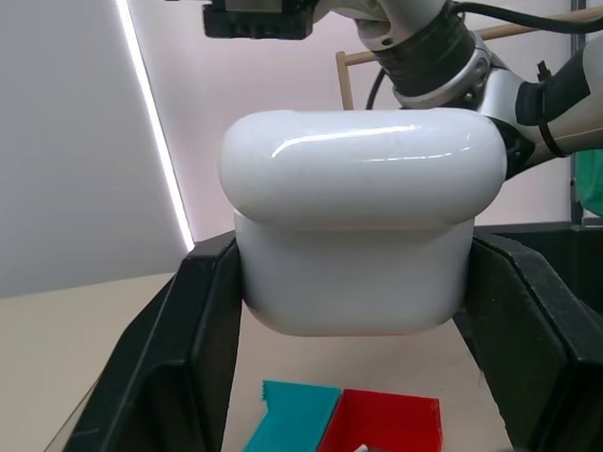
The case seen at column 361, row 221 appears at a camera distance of 76 millimeters.
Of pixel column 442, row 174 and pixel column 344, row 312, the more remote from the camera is pixel column 344, row 312.
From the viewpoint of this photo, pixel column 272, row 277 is 89 millimeters away.
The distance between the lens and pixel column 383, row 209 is 73 millimeters.
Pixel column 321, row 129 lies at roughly 74 millimeters from the camera.
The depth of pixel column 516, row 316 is 71 millimeters.
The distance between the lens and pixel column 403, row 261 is 85 millimeters.
